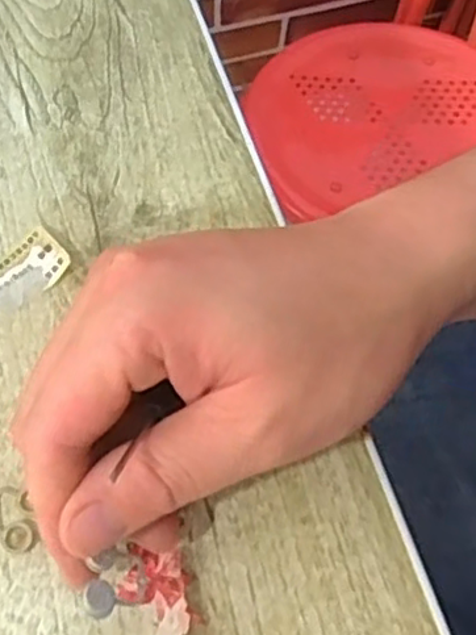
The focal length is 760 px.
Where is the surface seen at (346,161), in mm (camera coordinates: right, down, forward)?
(99, -147, 713)

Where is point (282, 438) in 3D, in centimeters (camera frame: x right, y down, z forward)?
(1.1, 3.2, 21.5)

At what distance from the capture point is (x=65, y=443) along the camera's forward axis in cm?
20.8

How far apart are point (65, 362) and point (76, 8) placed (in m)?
0.239

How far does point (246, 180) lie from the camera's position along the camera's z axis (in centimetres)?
32.0

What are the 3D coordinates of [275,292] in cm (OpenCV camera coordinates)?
(1.0, -0.7, 21.0)

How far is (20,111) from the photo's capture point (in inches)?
13.23

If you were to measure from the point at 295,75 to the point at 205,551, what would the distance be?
61.6 cm

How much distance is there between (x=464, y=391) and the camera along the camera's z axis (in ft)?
1.289

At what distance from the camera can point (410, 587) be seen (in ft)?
0.817

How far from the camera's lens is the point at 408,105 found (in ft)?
2.486

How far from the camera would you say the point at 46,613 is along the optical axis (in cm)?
24.2

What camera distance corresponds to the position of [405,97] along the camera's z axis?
30.01 inches

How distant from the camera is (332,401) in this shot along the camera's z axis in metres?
0.216

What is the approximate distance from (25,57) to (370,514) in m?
0.256
